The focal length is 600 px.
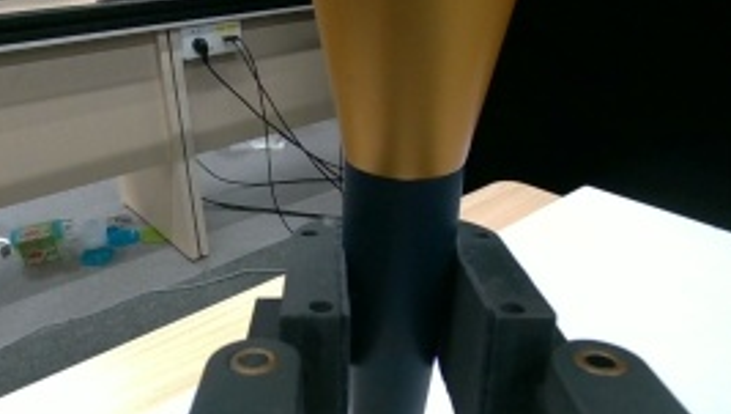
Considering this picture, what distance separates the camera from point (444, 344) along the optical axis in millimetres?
91

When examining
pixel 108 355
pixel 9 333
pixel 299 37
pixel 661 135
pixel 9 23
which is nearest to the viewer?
pixel 108 355

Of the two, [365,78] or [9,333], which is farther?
[9,333]

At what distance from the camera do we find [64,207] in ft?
6.766

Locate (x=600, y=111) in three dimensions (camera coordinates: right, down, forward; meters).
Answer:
(0.430, -0.175, 1.110)

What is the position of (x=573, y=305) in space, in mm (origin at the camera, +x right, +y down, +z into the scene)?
(152, 72, 438)

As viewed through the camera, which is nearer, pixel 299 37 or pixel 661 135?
pixel 661 135

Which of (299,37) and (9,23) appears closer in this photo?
(9,23)

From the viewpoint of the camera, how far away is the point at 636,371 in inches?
2.70

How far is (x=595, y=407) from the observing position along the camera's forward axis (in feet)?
0.206

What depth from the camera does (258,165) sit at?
2.402m

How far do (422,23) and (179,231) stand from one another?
72.17 inches

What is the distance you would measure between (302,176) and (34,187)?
1.073m

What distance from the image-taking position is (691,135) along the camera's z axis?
3.283ft

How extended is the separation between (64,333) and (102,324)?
94 mm

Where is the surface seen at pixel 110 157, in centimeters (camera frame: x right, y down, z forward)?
(-65.3, -12.6, 150.1)

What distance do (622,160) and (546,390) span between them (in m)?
1.127

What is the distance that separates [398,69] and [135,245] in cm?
196.7

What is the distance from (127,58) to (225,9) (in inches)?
19.71

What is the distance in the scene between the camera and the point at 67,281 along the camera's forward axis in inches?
66.70

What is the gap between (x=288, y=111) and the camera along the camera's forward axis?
5.895ft

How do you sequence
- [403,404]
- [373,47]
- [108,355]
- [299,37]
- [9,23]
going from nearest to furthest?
[373,47]
[403,404]
[108,355]
[9,23]
[299,37]

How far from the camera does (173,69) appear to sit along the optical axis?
149.6 centimetres
